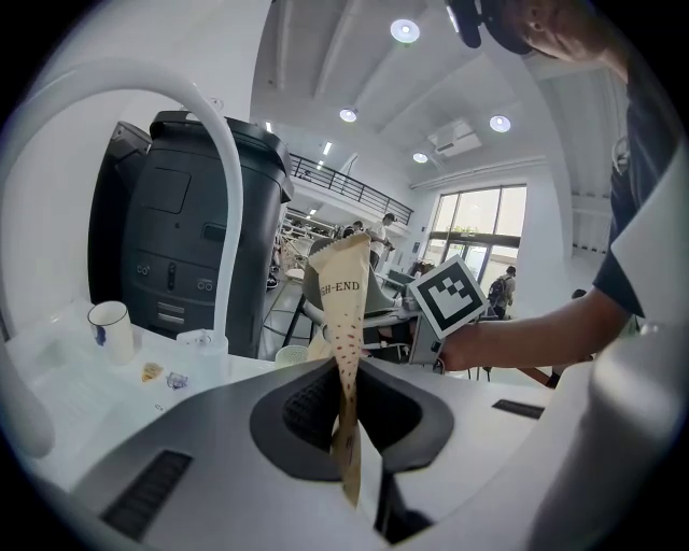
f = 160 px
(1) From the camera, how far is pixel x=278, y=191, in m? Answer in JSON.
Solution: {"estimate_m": 0.49}
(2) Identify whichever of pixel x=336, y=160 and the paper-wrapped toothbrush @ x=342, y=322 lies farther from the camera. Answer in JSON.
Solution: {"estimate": "pixel x=336, y=160"}
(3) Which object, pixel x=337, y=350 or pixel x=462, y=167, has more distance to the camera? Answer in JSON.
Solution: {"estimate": "pixel x=462, y=167"}
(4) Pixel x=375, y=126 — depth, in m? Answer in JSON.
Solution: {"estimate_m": 4.16}
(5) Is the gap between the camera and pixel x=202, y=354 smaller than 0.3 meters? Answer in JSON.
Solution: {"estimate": true}
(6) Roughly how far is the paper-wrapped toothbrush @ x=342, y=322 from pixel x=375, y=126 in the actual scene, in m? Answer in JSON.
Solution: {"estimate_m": 6.52}
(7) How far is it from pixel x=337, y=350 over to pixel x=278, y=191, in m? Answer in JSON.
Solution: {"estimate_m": 0.56}
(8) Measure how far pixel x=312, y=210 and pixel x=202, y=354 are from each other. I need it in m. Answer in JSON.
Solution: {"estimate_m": 5.90}
